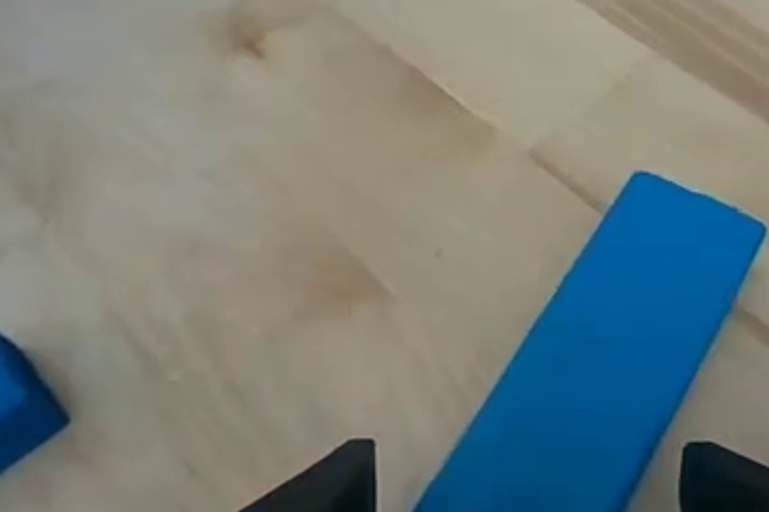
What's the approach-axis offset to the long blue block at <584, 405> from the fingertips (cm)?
Roughly 1.1 cm.

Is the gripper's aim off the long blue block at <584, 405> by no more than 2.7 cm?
Yes.

